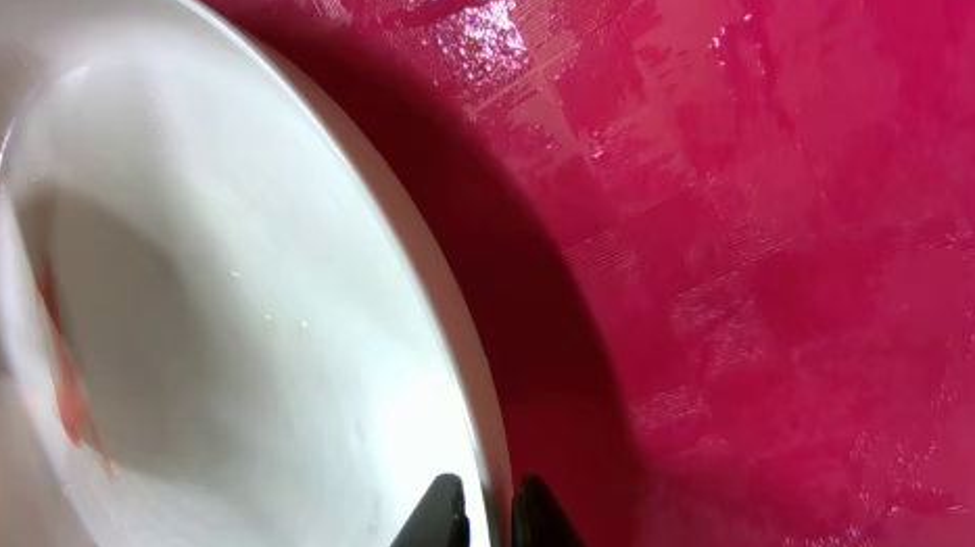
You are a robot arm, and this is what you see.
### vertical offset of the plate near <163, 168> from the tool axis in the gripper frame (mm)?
Up 31mm

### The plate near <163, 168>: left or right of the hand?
Left

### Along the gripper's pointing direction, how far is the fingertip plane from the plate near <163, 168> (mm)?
57mm

